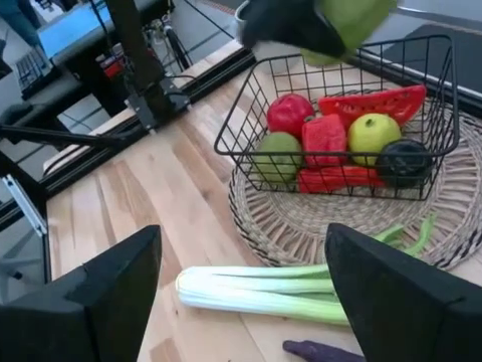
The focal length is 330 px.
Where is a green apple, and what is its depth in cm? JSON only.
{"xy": [275, 166], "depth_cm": 49.3}
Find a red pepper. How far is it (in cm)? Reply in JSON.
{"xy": [326, 180], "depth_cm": 47.0}
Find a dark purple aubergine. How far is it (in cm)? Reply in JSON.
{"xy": [310, 347], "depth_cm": 35.8}
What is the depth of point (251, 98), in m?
0.75
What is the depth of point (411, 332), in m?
0.07
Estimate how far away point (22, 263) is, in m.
2.39
